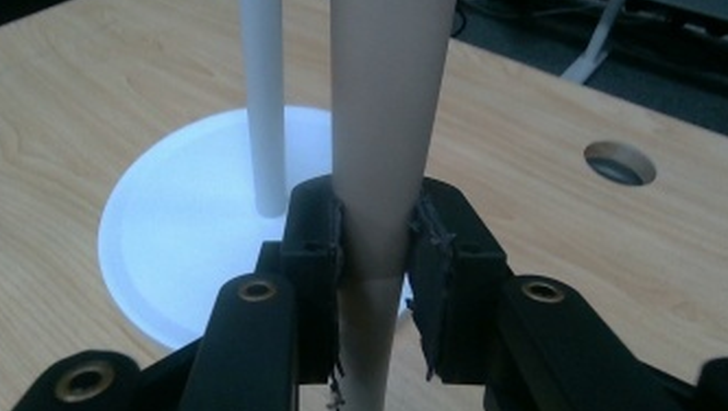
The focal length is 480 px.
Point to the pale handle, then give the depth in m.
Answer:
(385, 132), 0.078 m

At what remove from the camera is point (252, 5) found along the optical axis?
0.659 ft

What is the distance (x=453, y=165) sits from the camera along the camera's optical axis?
352 millimetres

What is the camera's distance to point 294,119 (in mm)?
361

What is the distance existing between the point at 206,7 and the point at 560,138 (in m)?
0.382

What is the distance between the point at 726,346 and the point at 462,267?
26.9 cm

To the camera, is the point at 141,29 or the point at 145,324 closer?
the point at 145,324

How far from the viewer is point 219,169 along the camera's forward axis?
31.8 centimetres

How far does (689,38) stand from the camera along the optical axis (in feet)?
5.850

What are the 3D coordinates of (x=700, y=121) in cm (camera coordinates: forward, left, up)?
(144.6, -97.0, 24.5)

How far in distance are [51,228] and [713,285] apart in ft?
1.326

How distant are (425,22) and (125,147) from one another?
1.094ft

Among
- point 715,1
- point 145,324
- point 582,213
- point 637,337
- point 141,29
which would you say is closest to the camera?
point 145,324

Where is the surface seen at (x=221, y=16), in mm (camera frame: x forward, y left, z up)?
(490, 151, 202)

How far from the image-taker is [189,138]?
1.098 ft

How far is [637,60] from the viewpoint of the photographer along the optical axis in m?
1.663

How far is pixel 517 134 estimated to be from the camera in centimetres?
38.1

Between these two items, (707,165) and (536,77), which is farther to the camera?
(536,77)
